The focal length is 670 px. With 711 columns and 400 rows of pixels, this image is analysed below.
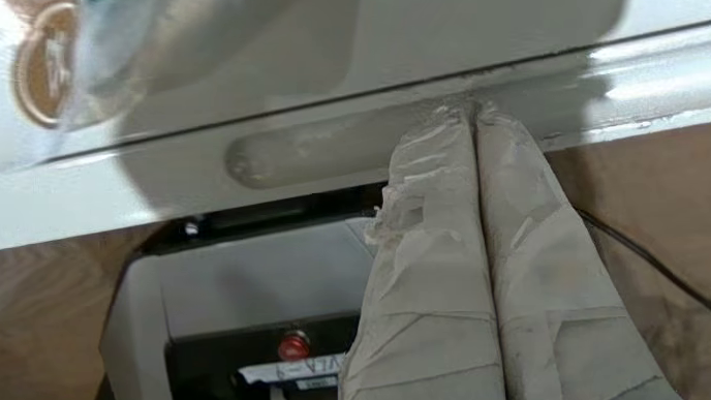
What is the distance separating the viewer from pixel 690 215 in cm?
74.7

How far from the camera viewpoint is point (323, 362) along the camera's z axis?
25.08 inches

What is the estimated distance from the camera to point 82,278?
3.192 ft

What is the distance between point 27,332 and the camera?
103.7 cm

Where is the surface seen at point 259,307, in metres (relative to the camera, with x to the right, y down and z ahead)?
(-0.085, 0.096, 0.613)

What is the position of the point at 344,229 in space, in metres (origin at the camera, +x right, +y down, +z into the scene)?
(-0.009, 0.024, 0.558)

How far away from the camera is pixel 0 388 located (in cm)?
109.3

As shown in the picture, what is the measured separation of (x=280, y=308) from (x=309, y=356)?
0.058 metres

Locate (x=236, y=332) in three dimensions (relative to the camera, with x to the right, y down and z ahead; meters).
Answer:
(-0.110, 0.121, 0.632)

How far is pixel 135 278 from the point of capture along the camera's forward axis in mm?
627

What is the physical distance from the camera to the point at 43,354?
41.24 inches

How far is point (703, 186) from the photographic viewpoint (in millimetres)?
729

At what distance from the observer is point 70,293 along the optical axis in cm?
98.8

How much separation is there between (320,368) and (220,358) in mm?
96
